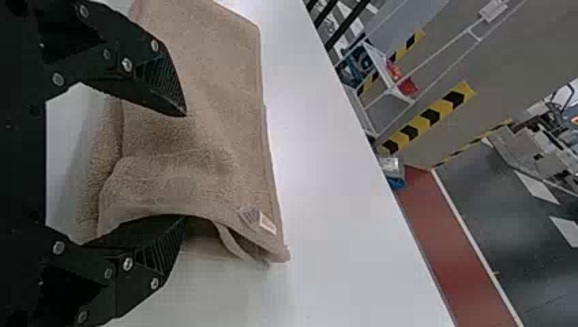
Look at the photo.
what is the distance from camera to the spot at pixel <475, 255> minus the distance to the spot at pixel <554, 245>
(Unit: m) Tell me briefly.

Estimated -1.64 m.

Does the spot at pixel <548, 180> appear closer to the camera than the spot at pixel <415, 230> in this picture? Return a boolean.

False

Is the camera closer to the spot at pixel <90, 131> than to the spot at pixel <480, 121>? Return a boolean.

True

